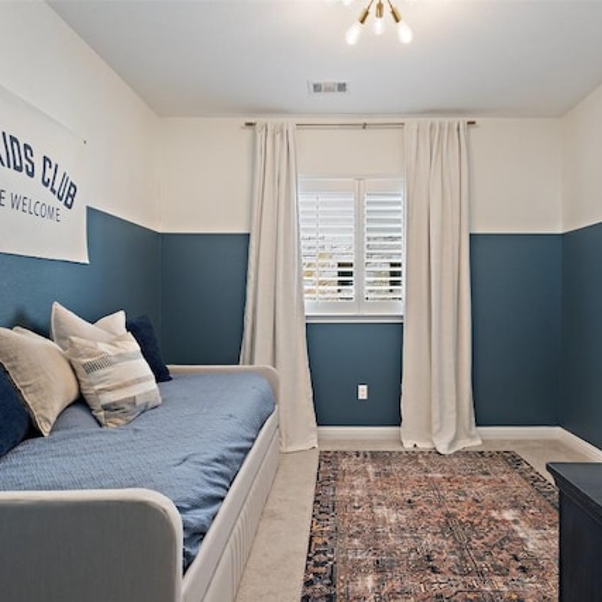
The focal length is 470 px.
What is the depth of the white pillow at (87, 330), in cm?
228.1
